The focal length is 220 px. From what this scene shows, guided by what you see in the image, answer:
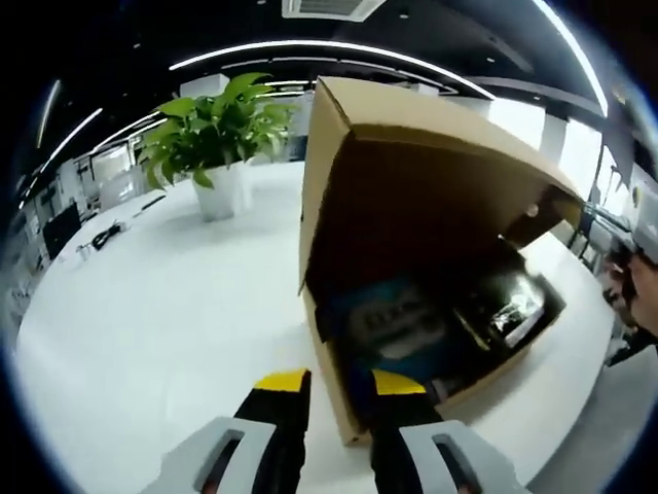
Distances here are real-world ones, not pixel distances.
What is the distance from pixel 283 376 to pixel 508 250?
325 mm

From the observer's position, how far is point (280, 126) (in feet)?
1.478

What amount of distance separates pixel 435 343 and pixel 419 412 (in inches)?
5.26

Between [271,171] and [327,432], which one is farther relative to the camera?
[271,171]

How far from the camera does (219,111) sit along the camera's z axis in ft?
0.946

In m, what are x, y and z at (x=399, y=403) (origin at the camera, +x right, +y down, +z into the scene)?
(0.024, 0.055, 0.074)

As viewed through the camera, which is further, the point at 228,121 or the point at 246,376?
the point at 228,121

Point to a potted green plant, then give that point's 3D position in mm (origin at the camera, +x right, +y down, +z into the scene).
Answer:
(216, 134), at (-243, -267, 315)

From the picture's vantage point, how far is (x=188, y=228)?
0.410m

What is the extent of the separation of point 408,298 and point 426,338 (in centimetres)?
4.7

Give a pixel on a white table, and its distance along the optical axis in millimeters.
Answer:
[154, 309], 232 millimeters

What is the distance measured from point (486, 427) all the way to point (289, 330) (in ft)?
0.822

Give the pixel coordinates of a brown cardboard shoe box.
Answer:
(339, 401)

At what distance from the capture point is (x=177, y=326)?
0.219m

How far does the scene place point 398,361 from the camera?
180 millimetres

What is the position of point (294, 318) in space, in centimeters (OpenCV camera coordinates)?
(-5.4, 5.8, 25.2)

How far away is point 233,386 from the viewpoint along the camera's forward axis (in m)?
0.177

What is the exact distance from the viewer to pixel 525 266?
0.747 ft

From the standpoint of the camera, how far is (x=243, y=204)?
468 millimetres

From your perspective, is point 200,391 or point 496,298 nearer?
point 200,391
